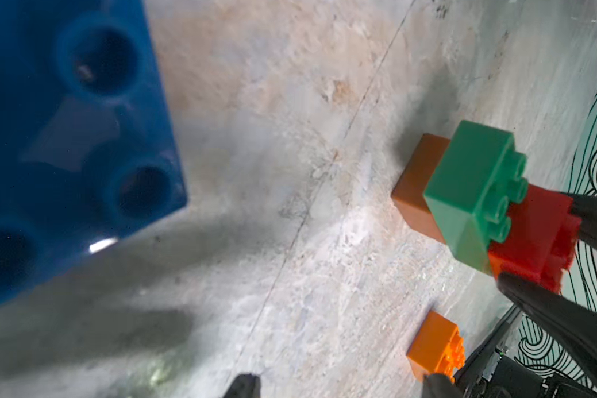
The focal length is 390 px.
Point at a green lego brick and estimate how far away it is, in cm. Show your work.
Location: (472, 188)
Edges: (432, 174), (507, 207)
Span in the image = √((507 − 432)² + (207 − 174)²) = 82 px
True span ≈ 2.7 cm
Depth = focal length × true span / span in the image = 390 × 2.7 / 82 = 12.8 cm
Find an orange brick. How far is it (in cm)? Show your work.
Location: (437, 354)
Edges: (427, 374), (453, 324)
Span in the image = √((453 − 427)² + (374 − 324)²) = 56 px
True span ≈ 3.2 cm
Depth = focal length × true span / span in the image = 390 × 3.2 / 56 = 22.3 cm
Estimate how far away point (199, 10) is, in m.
0.073
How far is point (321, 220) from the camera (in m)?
0.124
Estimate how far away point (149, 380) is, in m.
0.089
